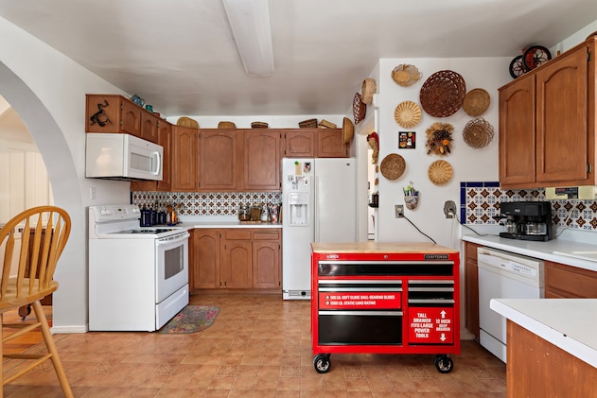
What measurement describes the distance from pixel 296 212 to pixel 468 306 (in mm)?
2037

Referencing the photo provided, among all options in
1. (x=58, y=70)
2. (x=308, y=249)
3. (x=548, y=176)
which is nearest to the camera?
(x=548, y=176)

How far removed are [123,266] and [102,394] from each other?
1.19m

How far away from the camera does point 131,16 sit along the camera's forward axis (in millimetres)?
2169

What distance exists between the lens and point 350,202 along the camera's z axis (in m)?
3.94

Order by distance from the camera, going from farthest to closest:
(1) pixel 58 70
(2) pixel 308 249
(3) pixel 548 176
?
(2) pixel 308 249
(1) pixel 58 70
(3) pixel 548 176

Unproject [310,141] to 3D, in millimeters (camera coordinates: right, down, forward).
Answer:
(167, -786, 4427)

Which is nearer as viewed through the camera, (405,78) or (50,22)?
(50,22)

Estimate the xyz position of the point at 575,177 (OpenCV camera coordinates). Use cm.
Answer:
(171, -13, 201)

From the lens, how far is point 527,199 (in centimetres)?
278

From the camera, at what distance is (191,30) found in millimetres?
2350

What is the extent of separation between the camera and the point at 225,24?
2.26 metres

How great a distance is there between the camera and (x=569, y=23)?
7.51ft

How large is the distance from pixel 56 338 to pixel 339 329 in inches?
96.8

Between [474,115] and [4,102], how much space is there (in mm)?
5533

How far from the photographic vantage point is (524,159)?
246 centimetres

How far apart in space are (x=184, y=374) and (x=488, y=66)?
344 centimetres

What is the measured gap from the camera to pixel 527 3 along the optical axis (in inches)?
80.3

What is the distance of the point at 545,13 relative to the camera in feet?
7.09

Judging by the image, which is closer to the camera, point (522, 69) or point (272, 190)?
point (522, 69)

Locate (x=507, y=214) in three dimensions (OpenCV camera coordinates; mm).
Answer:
(1611, 116, 2513)

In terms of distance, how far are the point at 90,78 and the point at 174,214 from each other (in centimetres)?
201

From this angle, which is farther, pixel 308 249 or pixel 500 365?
pixel 308 249
